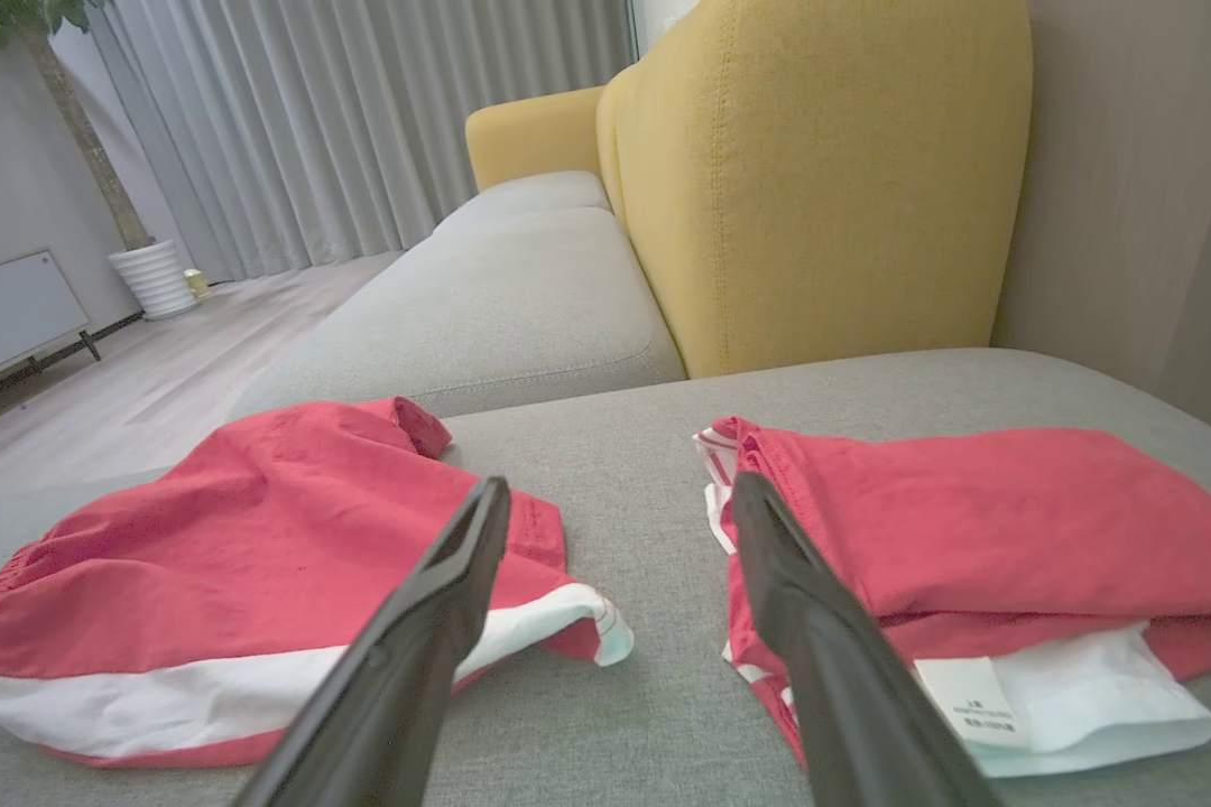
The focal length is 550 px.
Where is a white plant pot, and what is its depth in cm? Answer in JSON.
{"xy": [150, 270], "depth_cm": 284.3}
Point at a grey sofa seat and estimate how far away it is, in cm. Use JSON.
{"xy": [509, 317], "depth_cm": 69.2}
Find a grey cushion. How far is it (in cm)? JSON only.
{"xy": [639, 732], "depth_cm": 19.3}
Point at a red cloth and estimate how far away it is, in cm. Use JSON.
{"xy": [1008, 539], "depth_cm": 20.1}
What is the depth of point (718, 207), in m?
0.50
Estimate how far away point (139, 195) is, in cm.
307.0
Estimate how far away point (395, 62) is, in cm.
311.1
